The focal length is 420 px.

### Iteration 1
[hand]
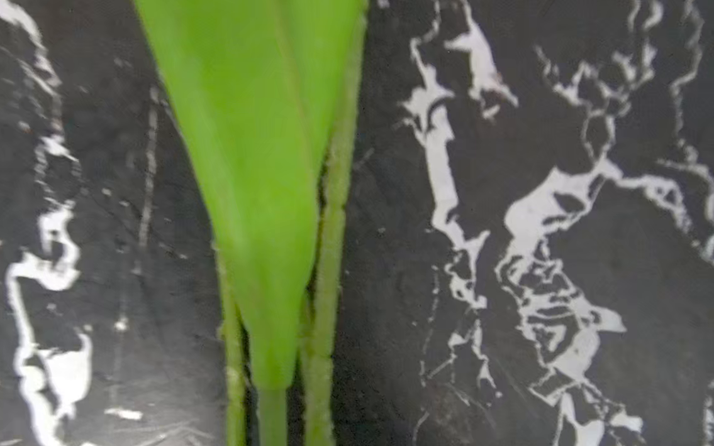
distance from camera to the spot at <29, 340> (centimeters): 10.3

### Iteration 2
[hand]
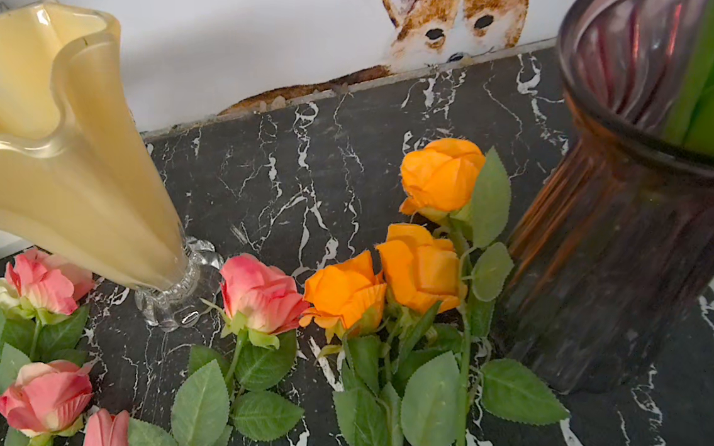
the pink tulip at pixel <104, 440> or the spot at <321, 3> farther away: spot at <321, 3>

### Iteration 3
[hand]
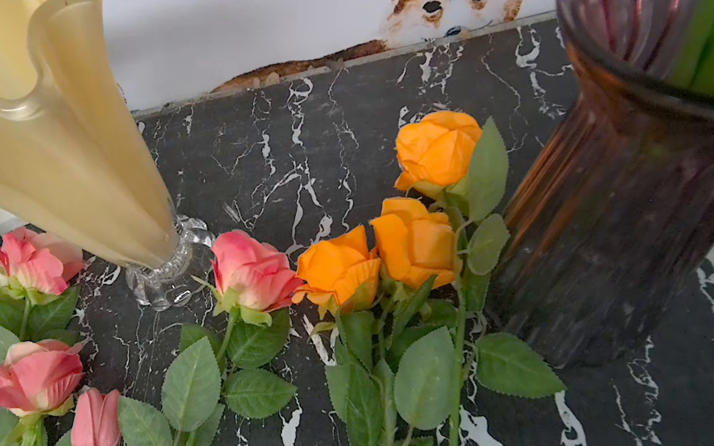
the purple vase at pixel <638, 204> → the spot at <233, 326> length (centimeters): 25.7

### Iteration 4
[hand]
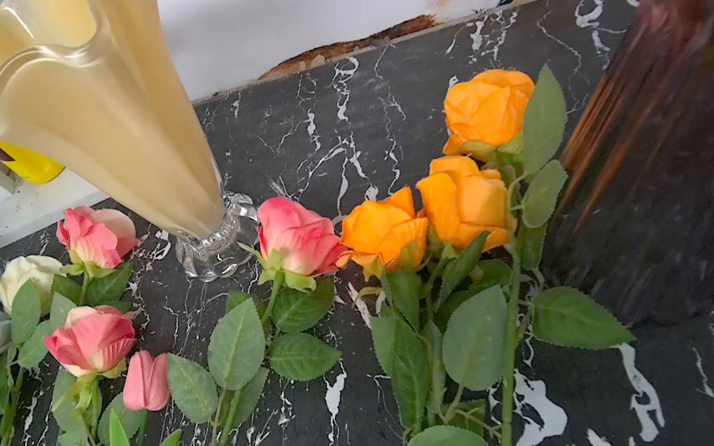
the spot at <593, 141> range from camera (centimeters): 22.4
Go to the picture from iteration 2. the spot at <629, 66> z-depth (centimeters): 19.3
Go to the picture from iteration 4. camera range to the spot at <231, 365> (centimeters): 29.4
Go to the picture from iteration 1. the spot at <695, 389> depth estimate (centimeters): 12.6
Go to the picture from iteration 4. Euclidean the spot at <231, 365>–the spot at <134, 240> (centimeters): 21.1
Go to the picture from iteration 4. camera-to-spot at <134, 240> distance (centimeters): 42.1
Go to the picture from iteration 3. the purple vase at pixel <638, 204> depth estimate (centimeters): 18.4
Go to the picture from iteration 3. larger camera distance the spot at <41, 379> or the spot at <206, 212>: spot at <206, 212>
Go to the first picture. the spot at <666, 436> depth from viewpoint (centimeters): 12.6
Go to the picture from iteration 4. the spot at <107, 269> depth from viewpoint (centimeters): 39.8
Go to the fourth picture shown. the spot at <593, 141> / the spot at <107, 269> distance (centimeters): 41.3
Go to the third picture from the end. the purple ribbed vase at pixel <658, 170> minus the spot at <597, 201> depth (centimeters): -4.9
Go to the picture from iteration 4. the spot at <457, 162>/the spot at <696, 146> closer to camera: spot at <696, 146>
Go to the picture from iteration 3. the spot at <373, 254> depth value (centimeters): 32.0
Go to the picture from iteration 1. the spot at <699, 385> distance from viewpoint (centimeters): 12.7
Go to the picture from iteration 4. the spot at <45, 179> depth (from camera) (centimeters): 50.2
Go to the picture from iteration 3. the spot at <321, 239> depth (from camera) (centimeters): 37.5
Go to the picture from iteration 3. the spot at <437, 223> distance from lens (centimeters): 30.6
